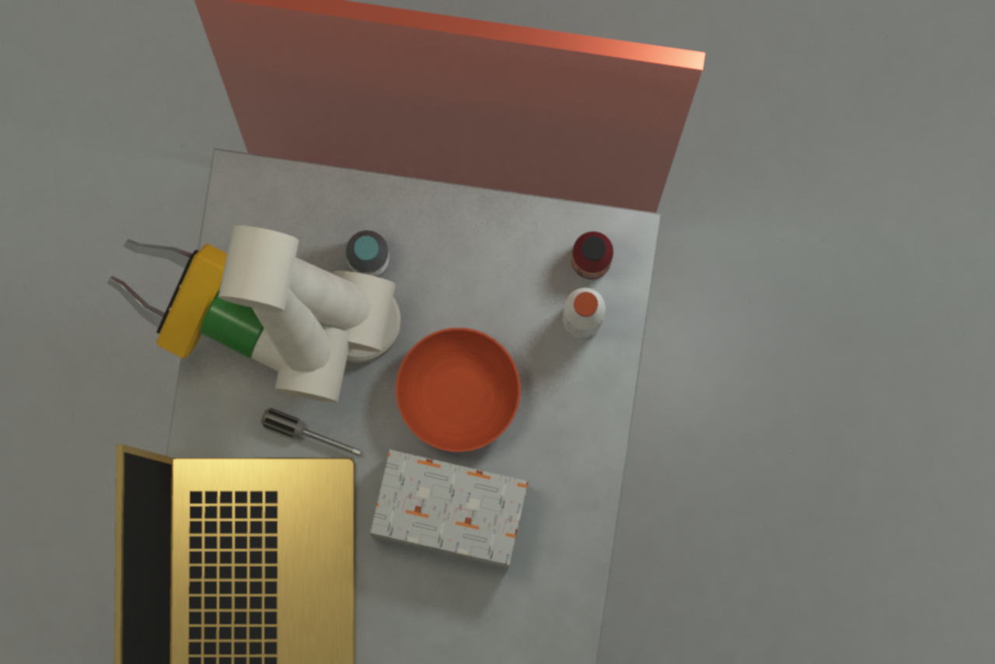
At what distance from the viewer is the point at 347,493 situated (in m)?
5.130

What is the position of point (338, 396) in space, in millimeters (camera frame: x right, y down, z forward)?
(-196, 80, 5009)

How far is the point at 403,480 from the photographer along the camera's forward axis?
5.078 metres

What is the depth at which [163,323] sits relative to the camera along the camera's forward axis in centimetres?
503.0

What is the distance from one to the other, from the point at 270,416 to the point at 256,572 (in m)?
0.198

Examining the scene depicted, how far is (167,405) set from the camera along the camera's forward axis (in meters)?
6.079

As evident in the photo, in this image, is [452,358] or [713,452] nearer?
[452,358]

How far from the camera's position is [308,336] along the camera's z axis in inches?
193.47

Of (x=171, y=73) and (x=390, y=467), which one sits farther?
(x=171, y=73)

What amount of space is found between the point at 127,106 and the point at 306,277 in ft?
4.419

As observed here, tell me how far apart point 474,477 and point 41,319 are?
1223 millimetres

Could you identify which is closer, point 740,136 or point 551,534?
point 551,534

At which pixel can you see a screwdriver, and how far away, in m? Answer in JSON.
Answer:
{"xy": [298, 428], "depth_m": 5.127}

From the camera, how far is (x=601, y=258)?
5080 millimetres

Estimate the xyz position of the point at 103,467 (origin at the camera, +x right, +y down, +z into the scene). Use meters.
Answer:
(-0.588, 0.203, 6.068)

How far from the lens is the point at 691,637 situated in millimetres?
6045

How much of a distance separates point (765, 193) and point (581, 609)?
3.863ft

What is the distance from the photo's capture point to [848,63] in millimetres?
6143
